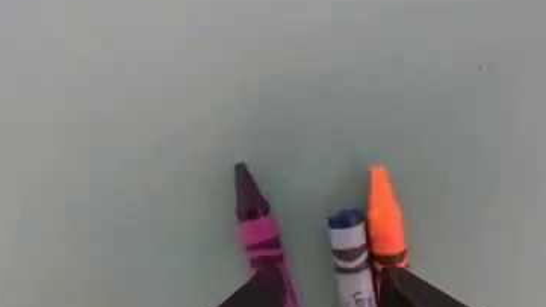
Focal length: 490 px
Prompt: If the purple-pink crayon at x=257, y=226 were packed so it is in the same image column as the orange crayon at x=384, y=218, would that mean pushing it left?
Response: no

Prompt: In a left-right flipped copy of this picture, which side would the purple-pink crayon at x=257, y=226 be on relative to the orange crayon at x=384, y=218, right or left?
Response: right

